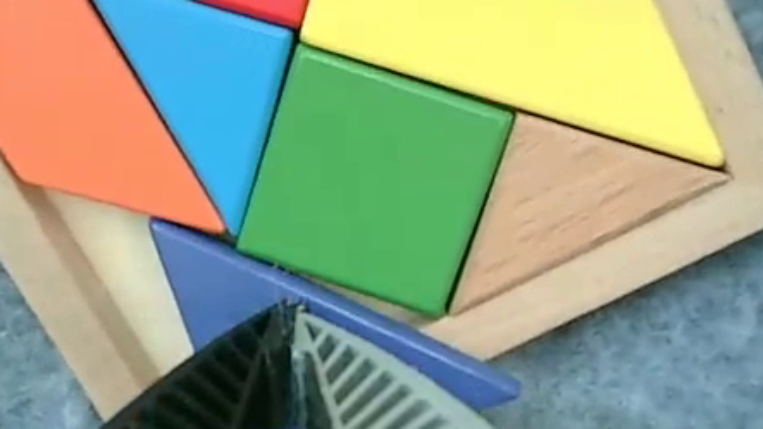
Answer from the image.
Can the hand, opened 5.1 centimeters, get around the green square? True or false? -> true
The dark blue triangle is how far from the camera (cm)? -> 12.7 centimeters
Give me the direct distance from the tray at pixel x=31, y=233 to the dark blue triangle at pixel x=431, y=355. In cm, please. -> 6.9 centimeters
